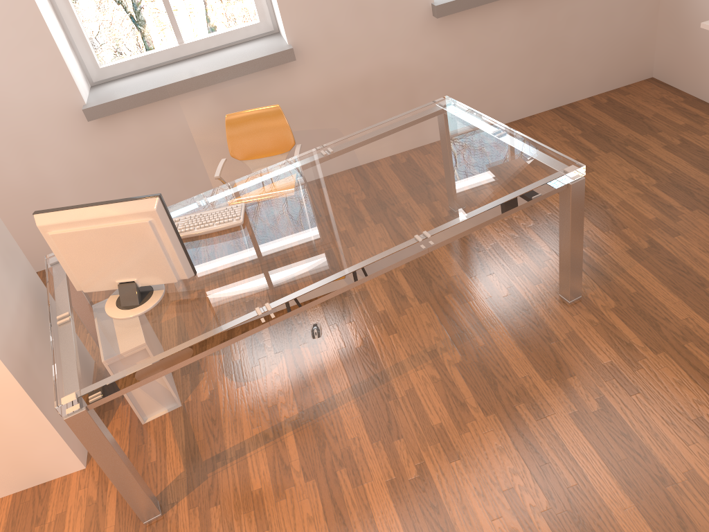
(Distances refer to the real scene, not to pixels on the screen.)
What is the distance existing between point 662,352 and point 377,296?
141 cm

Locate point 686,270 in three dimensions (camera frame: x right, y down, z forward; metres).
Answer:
(1.64, 0.02, 3.03)

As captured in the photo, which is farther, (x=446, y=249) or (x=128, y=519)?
(x=446, y=249)

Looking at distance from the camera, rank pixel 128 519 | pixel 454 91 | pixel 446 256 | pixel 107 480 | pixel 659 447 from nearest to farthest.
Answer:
pixel 659 447 → pixel 128 519 → pixel 107 480 → pixel 446 256 → pixel 454 91

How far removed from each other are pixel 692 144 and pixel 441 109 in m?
1.79

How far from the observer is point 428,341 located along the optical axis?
3005 mm

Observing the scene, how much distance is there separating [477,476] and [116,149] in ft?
9.87

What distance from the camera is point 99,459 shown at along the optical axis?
7.38 feet

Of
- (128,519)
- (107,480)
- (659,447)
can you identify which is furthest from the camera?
(107,480)

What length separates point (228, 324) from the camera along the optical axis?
2.23m

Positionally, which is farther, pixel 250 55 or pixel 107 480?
pixel 250 55

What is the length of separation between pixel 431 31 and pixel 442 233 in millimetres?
2201

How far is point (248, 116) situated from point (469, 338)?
1.83m

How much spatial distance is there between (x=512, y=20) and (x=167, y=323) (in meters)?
3.21

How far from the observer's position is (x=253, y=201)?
2.91 meters

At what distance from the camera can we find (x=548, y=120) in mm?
4528

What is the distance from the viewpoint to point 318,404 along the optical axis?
2832mm

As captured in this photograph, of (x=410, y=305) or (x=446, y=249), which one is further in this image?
(x=446, y=249)

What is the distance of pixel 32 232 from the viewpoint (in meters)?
4.13

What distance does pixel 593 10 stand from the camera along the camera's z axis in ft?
14.2

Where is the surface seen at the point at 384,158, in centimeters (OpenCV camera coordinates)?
(15, -52, 298)

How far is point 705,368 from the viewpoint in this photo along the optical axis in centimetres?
256

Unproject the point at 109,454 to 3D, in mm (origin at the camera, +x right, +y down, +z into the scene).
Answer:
(-900, 691, 2258)
